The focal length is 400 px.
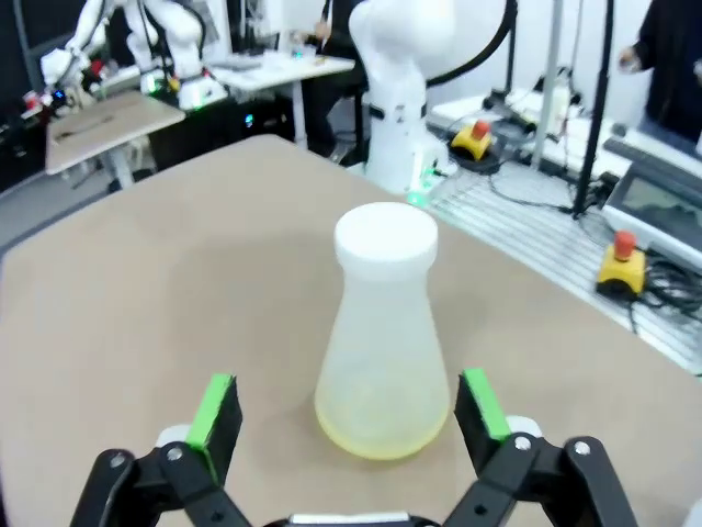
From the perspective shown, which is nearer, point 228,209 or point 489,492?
point 489,492

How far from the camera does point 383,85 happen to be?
701 millimetres

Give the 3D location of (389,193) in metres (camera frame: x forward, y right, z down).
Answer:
(0.570, 0.059, -0.111)

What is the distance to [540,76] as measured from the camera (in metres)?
2.173

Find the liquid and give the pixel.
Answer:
(382, 430)

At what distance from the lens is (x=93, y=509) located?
0.072 m

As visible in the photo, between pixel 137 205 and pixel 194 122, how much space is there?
1402 millimetres

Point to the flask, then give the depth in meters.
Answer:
[384, 351], 0.211 meters

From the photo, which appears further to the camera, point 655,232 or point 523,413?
point 655,232

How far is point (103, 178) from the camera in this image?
297.3 centimetres

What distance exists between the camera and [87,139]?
4.552 ft

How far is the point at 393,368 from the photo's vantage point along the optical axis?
0.713 ft

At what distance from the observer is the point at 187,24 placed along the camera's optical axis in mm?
1322

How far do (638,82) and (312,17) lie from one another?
3.165m

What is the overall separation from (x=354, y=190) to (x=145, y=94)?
195.8cm

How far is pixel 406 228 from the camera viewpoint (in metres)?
0.196

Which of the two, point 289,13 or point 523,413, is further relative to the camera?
point 289,13

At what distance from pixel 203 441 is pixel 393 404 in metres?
0.151

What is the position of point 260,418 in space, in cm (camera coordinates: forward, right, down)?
(30.4, -7.3, 12.1)
